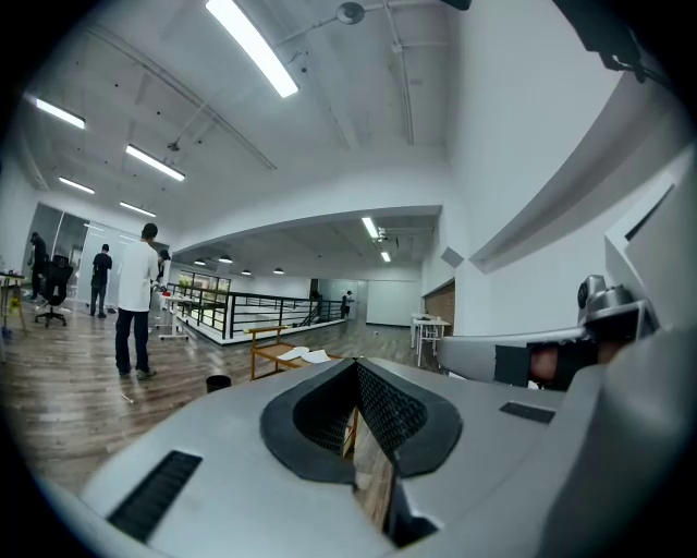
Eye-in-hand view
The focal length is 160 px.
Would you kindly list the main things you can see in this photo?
People, office chair, tables, railing, ceiling lights, black bin, gripper

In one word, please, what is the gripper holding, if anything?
Nothing

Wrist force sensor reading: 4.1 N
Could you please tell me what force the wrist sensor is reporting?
The wrist force sensor is reporting 4.1 N.

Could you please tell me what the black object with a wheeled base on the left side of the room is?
It is an office chair.

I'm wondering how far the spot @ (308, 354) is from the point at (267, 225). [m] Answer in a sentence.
Taking depth into account, the point at (267, 225) and the spot @ (308, 354) are 2.28 meters apart.

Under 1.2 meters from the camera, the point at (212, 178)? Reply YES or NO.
NO

